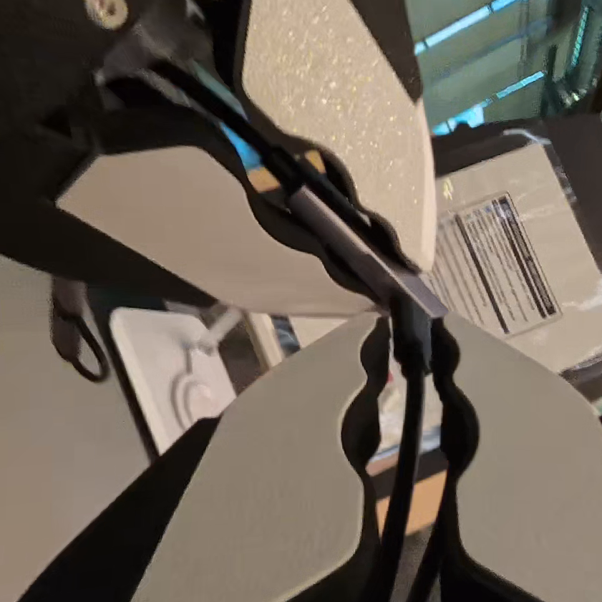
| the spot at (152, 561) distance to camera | 0.074 meters |
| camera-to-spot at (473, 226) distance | 0.514 meters |
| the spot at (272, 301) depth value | 0.146 meters |
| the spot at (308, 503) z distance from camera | 0.079 meters |
